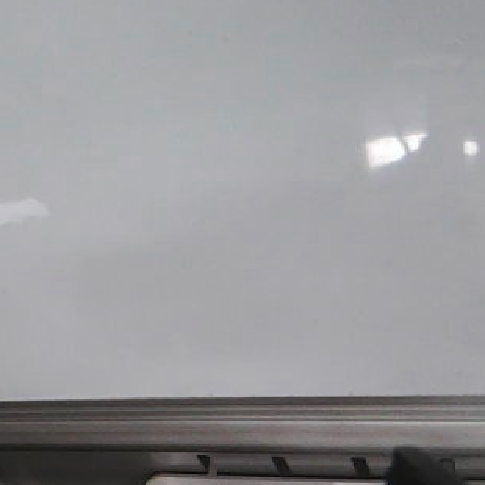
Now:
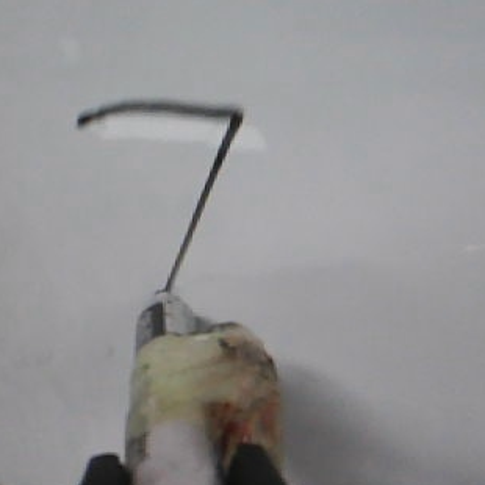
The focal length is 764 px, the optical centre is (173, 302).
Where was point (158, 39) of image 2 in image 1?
out of view
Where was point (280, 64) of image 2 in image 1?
out of view
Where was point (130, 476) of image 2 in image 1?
on the gripper
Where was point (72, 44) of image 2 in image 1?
out of view
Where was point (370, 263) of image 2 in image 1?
out of view
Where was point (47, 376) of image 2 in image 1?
out of view
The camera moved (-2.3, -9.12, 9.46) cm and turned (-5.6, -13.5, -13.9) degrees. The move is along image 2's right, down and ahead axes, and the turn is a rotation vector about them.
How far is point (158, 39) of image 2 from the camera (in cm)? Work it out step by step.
Same point in image 1: out of view, so can't triangulate
Estimated depth ≈ 19.6 cm
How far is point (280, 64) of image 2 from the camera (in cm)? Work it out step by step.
Same point in image 1: out of view, so can't triangulate
Estimated depth ≈ 17.7 cm
